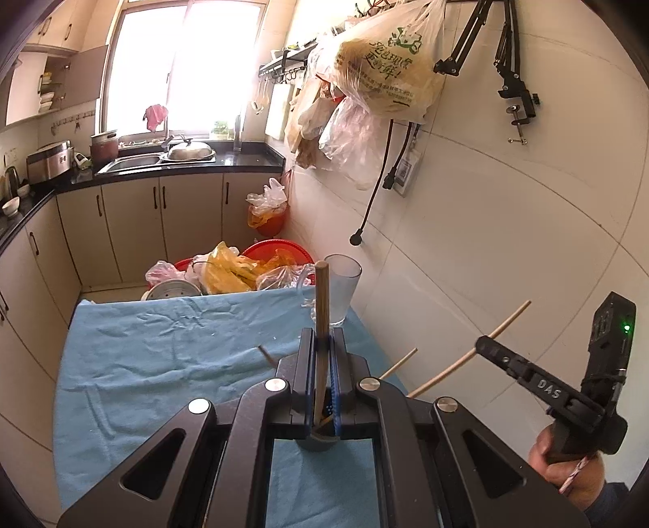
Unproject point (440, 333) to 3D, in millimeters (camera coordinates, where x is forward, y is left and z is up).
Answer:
(508, -267, -142)

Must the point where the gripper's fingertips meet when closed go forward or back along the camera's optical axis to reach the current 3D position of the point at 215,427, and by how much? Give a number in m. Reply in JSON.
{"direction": "back", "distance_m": 0.072}

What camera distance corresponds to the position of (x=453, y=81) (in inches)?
14.17

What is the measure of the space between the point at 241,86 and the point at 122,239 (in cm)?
130.6

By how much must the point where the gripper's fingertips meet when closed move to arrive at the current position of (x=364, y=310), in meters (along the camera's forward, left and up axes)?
(0.641, -0.132, -0.090)

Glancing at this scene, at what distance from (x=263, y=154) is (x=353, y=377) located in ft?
5.547

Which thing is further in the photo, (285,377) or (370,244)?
(370,244)

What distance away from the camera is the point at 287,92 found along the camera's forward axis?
114.1cm

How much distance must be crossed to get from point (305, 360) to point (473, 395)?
20.36 inches

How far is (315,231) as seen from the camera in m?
1.034

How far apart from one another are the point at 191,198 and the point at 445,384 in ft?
4.614

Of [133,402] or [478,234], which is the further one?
[478,234]

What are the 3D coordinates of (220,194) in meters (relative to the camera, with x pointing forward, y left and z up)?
(1.267, 0.569, 0.426)

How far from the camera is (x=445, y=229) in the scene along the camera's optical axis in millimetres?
476

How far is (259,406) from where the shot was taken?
0.216 ft

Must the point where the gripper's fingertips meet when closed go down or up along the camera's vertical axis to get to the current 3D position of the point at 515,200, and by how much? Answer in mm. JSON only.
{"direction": "up", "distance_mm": 156}

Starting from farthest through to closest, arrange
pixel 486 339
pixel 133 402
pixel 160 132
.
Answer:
pixel 160 132
pixel 133 402
pixel 486 339

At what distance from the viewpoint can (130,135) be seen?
1215mm

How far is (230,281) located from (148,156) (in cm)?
118.6

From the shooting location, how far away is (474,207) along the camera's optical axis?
405 millimetres

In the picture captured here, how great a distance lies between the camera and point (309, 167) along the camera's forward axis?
101.1cm

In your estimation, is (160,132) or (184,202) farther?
(160,132)

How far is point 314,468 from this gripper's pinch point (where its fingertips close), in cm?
31.9

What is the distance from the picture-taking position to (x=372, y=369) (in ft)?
1.579

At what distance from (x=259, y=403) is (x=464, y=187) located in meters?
0.504

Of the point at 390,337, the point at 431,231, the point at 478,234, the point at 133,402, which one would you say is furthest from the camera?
the point at 390,337

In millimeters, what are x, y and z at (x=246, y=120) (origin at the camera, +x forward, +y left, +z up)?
(1474, 534, 1059)
